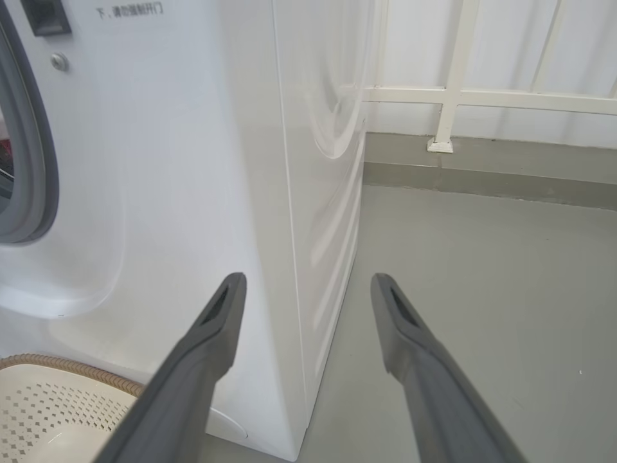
- Depth check: which is nearer the camera, the white railing at (464, 96) or the surface at (226, 400)? Reply in plain English.
- Looks like the surface at (226, 400).
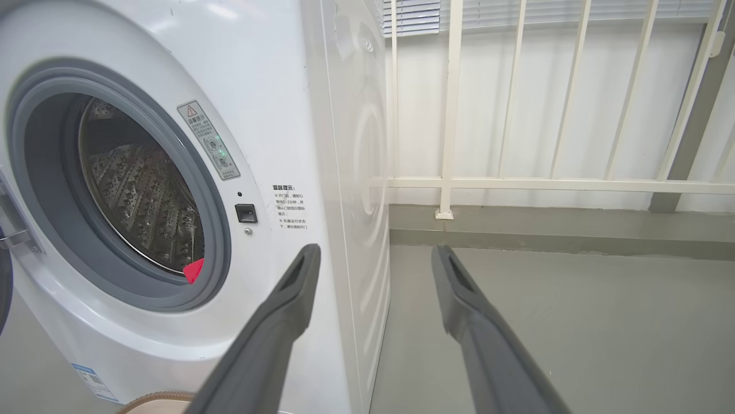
- Depth check: which is nearer the camera, the surface at (439, 45) or the surface at (333, 322)? Reply in plain English.
- Looks like the surface at (333, 322).
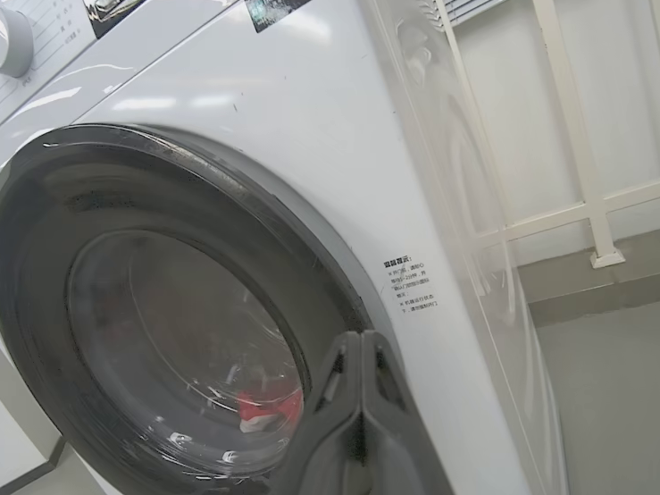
- Depth check: which is nearer the camera, the surface at (657, 125) or the surface at (418, 296)? Reply in plain English.
- Looks like the surface at (418, 296).
